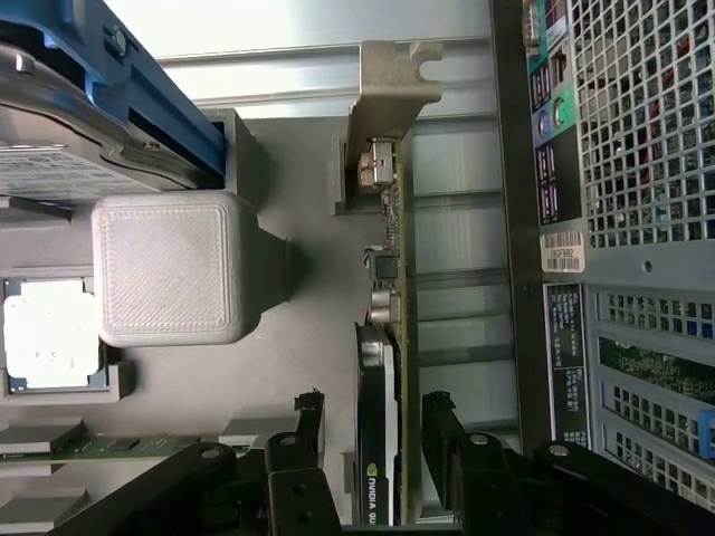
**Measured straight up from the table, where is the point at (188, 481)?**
It's 5.3 inches up.

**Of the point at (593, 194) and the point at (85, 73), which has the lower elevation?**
The point at (593, 194) is lower.

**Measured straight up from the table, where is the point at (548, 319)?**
It's 0.7 inches up.

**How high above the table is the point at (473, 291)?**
Its height is 0.0 inches.

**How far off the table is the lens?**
The camera is at 8.8 inches.

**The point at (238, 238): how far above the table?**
It's 5.6 inches up.

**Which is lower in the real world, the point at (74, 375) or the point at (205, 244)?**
It's the point at (74, 375).

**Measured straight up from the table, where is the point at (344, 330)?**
It's 0.0 inches up.

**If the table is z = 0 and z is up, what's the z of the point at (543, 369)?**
Its height is 0.6 inches.

